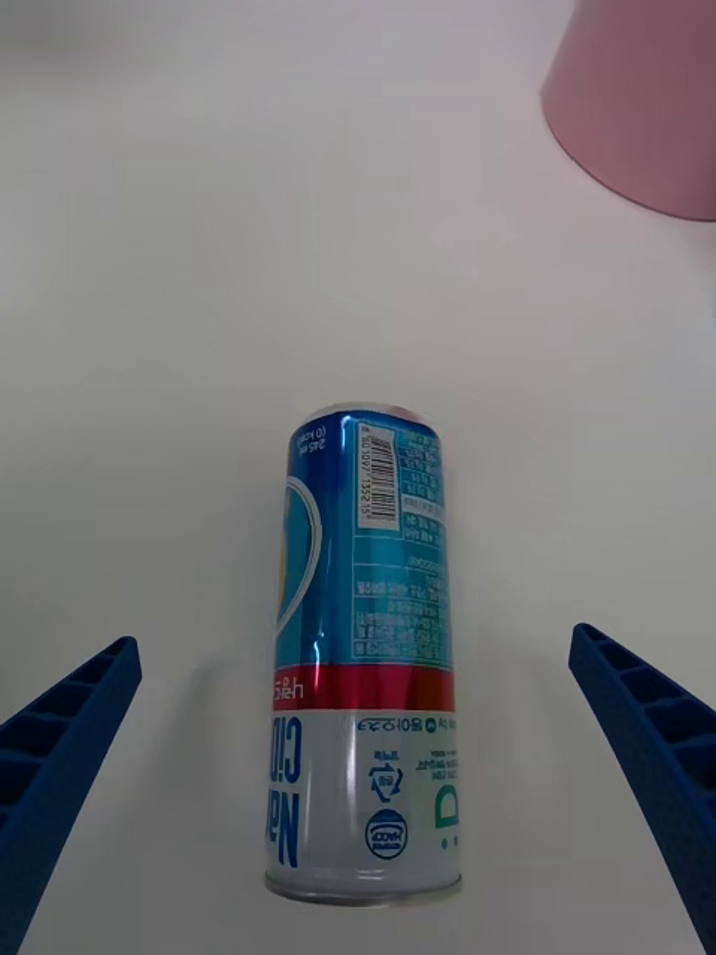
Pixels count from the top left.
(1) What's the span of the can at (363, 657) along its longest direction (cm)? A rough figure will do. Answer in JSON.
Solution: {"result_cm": 13}
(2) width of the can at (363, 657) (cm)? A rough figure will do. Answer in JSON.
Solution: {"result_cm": 5}
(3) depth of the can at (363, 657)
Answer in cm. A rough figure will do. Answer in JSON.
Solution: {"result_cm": 15}
